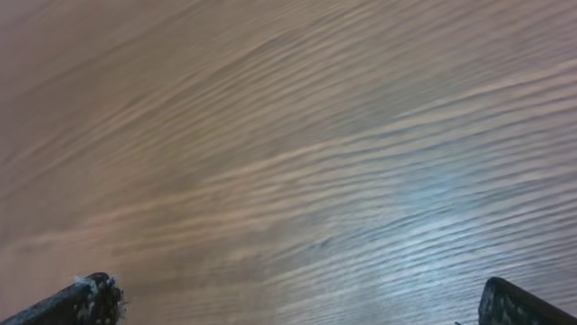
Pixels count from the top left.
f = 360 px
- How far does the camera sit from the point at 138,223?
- 32 cm
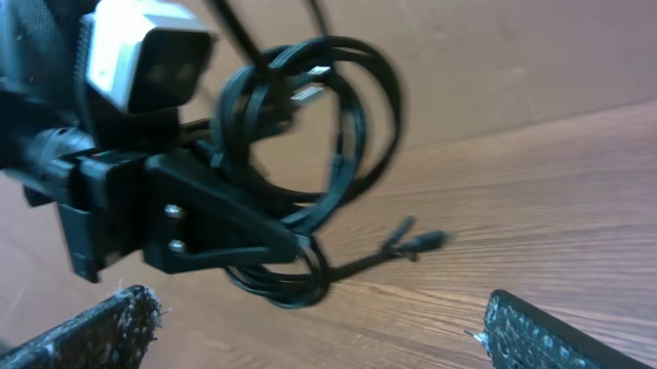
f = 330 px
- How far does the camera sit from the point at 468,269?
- 45 cm
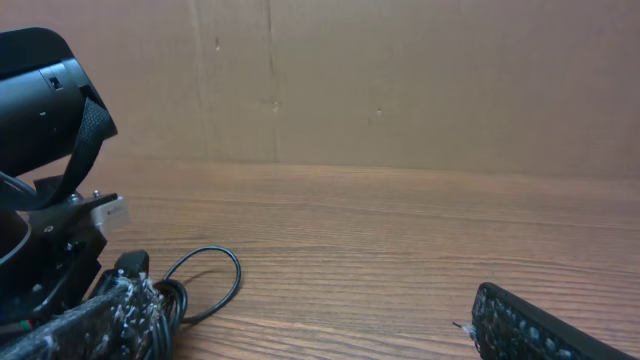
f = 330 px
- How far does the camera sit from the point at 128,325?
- 8 cm
